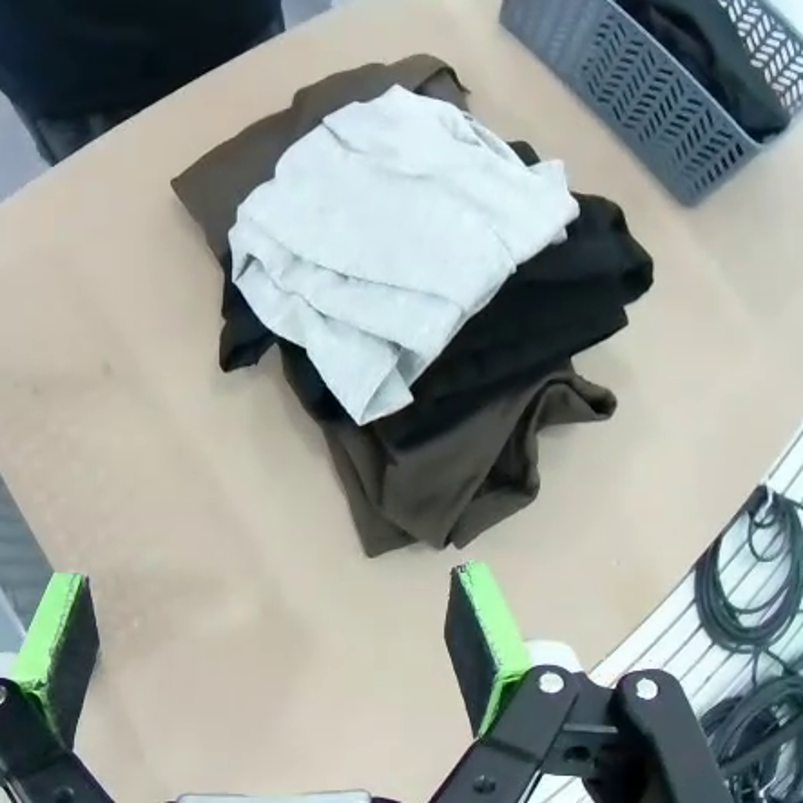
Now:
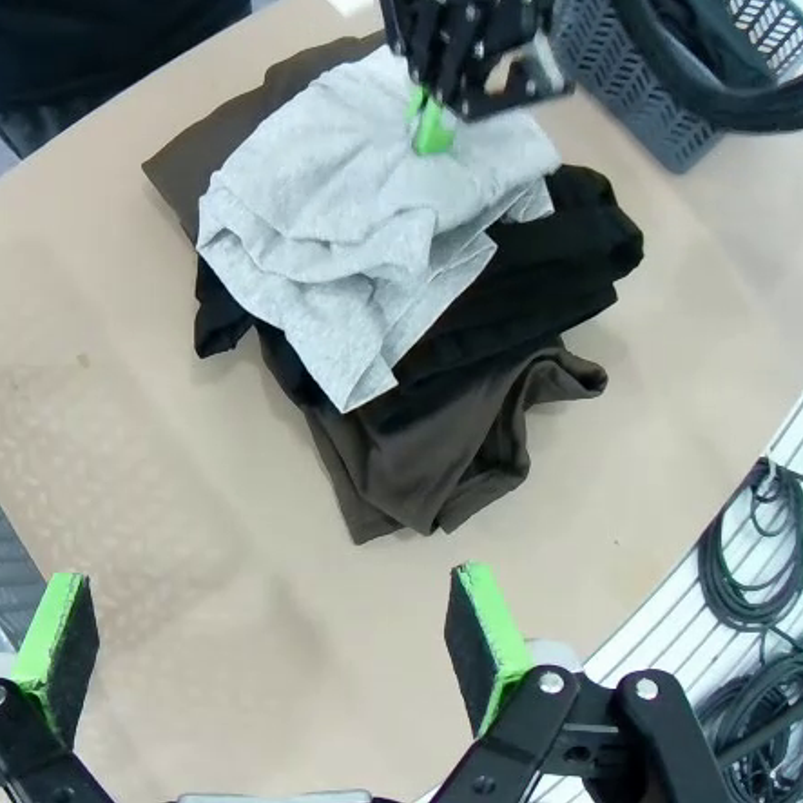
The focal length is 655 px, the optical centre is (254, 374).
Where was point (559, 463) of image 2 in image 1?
[569, 482]
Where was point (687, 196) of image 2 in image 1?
[699, 228]
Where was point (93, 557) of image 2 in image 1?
[109, 560]
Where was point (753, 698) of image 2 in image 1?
[744, 718]
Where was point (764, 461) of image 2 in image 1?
[762, 488]
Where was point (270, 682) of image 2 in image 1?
[280, 689]
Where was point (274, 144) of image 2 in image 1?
[304, 165]
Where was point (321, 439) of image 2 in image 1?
[338, 453]
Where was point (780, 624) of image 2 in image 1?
[773, 647]
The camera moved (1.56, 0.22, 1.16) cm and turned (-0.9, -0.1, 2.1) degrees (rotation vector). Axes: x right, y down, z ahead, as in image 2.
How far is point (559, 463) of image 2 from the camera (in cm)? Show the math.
In image 1: (569, 482)
Lens distortion: too large to triangulate
Estimated depth ≈ 44.2 cm
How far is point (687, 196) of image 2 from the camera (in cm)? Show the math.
In image 1: (699, 228)
Lens distortion: too large to triangulate
Estimated depth ≈ 48.5 cm
